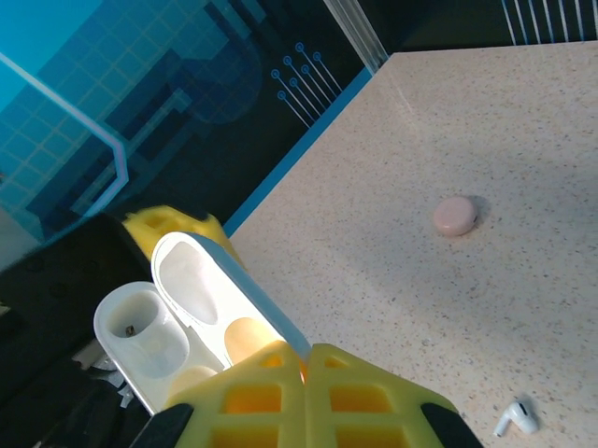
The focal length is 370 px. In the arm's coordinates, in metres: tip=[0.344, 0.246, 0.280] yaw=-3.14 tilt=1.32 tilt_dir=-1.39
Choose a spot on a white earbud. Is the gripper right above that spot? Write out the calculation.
White earbud: at (516, 416)
Spot straight below the gripper: (305, 363)
Gap right in the image ≈ 0.011 m
Gap up in the image ≈ 0.054 m, ignoring height (the point only appears below the landing spot because of the viewpoint)
Image right, in the arm's axes = (cos(yaw), sin(yaw)) = (cos(-3.14), sin(-3.14)) = (-1.000, -0.002)
Image up, in the arm's axes = (-sin(yaw), cos(yaw)) = (0.002, -1.000)
Move = gap right × image right + gap up × image up = 0.011 × (-1.000, -0.002) + 0.054 × (0.002, -1.000) = (-0.011, -0.054) m
Target = tip + move = (0.344, 0.246) + (-0.011, -0.054) = (0.333, 0.192) m
Length of the move = √((-0.011)² + (-0.054)²) = 0.055 m
Lined up (within 0.02 m)? 0.055 ≥ 0.02, so no
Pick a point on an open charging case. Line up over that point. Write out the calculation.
Open charging case: at (188, 299)
Spot straight below the gripper: (305, 363)
Gap right in the image ≈ -0.033 m
Gap up in the image ≈ 0.024 m
Image right, in the arm's axes = (cos(yaw), sin(yaw)) = (cos(-3.14), sin(-3.14)) = (-1.000, -0.002)
Image up, in the arm's axes = (-sin(yaw), cos(yaw)) = (0.002, -1.000)
Move = gap right × image right + gap up × image up = -0.033 × (-1.000, -0.002) + 0.024 × (0.002, -1.000) = (0.033, -0.024) m
Target = tip + move = (0.344, 0.246) + (0.033, -0.024) = (0.377, 0.222) m
Length of the move = √(0.033² + (-0.024)²) = 0.041 m
Already lined up (within 0.02 m)? 0.041 ≥ 0.02, so no
